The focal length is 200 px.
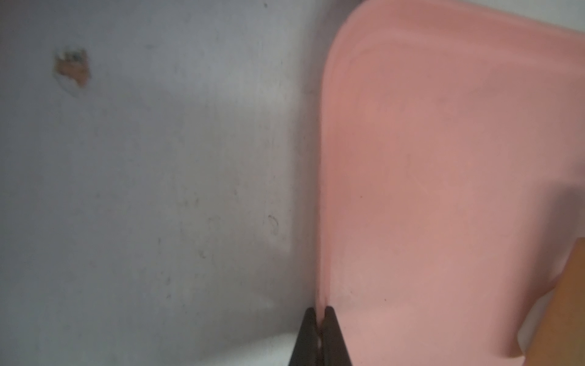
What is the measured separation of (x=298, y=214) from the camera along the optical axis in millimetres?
90

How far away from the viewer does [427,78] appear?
0.088m

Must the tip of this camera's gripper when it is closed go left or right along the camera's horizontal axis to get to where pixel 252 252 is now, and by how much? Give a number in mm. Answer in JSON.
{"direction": "left", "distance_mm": 21}

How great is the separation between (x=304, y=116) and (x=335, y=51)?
2.5 cm

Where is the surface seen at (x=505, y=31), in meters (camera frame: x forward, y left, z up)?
(0.090, -0.091, 0.065)

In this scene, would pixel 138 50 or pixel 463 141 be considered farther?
pixel 463 141

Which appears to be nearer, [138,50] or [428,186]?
[138,50]

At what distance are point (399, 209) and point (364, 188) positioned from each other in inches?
0.84

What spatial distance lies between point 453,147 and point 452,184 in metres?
0.017

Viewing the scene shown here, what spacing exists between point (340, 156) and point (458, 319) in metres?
0.118

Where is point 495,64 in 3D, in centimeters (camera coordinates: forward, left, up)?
(9.5, -9.1, 5.4)

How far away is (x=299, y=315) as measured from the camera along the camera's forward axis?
99 millimetres

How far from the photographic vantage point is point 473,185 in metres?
0.104

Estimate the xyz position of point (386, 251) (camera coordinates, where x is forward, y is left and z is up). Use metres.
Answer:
(0.101, -0.042, -0.029)

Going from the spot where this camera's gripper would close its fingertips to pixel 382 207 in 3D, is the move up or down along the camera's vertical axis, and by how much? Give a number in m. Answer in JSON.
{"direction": "up", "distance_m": 0.042}

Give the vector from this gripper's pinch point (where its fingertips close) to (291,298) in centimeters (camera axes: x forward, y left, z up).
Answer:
(0.2, 0.5, 0.1)

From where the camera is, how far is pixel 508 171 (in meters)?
0.108

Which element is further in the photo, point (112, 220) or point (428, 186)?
point (428, 186)

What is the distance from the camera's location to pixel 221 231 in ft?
0.272

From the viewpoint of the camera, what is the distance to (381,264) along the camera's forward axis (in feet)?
0.333

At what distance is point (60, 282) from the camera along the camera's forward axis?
0.071 meters

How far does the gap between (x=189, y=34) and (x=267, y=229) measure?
0.072 meters

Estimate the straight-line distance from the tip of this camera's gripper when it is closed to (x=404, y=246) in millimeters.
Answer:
57

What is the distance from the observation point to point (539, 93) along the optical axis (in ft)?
0.342

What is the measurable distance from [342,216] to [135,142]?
84 millimetres
